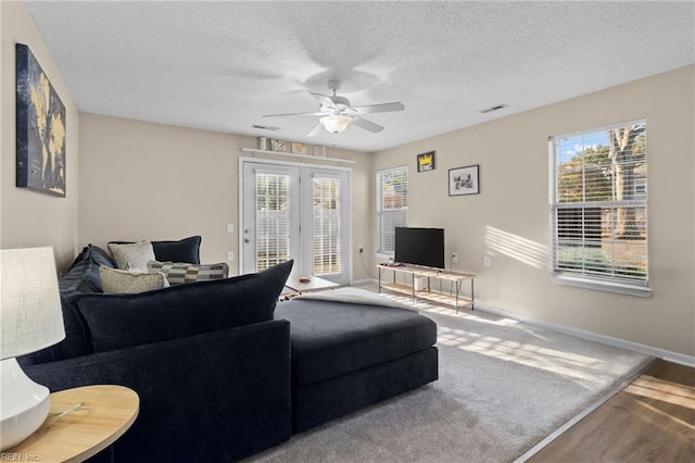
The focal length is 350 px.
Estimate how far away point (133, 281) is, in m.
1.743
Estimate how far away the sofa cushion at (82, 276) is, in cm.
190.9
